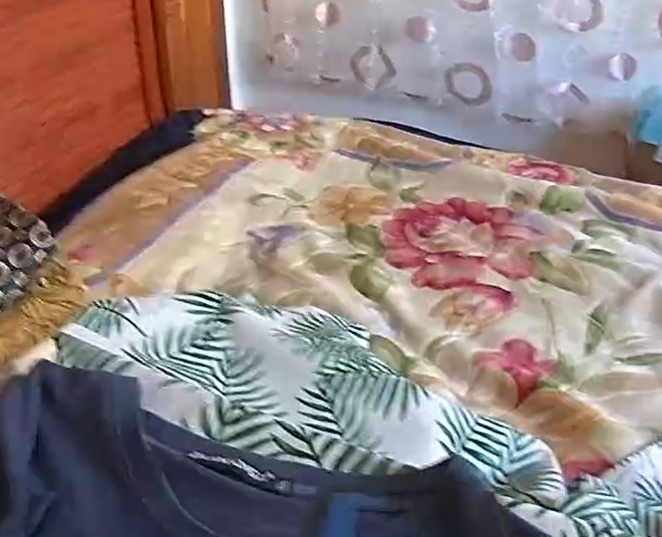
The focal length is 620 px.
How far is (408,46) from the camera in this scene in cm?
195.8

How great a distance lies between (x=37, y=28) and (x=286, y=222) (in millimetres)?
577

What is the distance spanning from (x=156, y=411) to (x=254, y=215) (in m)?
0.729

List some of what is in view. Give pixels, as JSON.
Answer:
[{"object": "leaf-patterned sheet", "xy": [412, 393]}]

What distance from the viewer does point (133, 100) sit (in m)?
1.232

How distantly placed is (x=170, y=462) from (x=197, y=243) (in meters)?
0.684

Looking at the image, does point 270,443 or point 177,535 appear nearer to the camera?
point 177,535

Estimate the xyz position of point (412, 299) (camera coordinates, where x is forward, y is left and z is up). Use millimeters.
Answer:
(890, -115, -44)

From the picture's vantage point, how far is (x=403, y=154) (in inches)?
50.40

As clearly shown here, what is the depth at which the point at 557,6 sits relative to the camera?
5.488 ft

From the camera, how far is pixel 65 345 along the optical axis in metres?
0.422

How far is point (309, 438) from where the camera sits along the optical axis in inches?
13.80

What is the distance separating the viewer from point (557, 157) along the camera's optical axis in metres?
1.895

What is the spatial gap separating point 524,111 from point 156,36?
3.836ft

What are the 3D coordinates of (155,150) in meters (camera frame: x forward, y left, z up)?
(1.238, 0.359, 0.245)

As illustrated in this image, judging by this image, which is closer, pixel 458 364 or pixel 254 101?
pixel 458 364

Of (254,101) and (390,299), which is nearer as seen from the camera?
(390,299)

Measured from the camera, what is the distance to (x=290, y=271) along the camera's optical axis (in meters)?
0.945
